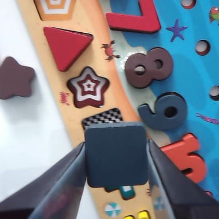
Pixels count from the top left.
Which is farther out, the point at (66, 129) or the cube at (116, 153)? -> The point at (66, 129).
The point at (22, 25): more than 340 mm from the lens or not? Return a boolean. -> False
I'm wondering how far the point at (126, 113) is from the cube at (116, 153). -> 111 mm.
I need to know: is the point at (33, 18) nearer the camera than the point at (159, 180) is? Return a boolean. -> False
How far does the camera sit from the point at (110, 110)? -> 216 mm.
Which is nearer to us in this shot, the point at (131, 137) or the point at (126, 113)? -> The point at (131, 137).
